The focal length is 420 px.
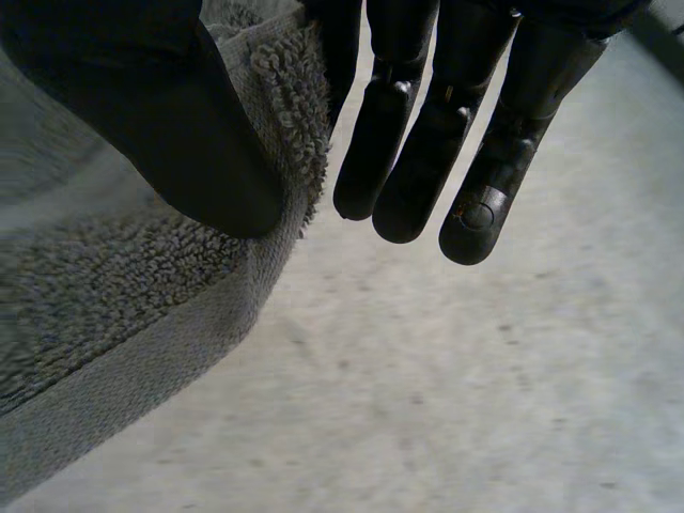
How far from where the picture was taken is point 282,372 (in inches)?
20.38

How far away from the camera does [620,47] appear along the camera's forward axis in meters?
1.08

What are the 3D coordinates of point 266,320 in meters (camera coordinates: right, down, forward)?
(-0.091, 0.085, 0.538)

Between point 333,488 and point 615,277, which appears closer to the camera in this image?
point 333,488

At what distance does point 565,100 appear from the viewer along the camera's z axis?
0.93 m

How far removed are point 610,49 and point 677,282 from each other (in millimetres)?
643

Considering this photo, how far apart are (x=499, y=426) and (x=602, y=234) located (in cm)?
44.2

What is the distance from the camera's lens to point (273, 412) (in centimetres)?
49.6

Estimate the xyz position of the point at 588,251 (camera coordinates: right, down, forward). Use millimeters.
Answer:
(452, -2, 756)

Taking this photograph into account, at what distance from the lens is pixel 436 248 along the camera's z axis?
0.66 metres

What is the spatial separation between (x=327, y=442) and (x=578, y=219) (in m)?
0.61

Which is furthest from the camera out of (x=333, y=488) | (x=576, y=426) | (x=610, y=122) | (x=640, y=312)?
(x=610, y=122)

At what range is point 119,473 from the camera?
1.409 feet

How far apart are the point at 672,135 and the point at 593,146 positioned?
0.924 feet

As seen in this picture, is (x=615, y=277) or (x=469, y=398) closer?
(x=469, y=398)

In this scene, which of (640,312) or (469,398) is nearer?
(469,398)

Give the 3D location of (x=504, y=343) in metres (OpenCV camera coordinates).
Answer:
(0.249, 0.135, 0.627)

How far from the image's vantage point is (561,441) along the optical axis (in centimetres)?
58.7

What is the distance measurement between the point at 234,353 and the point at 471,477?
33.8 centimetres

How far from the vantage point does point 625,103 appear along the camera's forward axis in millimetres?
987

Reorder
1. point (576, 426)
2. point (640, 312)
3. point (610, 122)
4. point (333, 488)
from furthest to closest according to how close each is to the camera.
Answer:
point (610, 122) → point (640, 312) → point (576, 426) → point (333, 488)

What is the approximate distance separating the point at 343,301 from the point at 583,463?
15.97 inches

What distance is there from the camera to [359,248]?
0.62 m
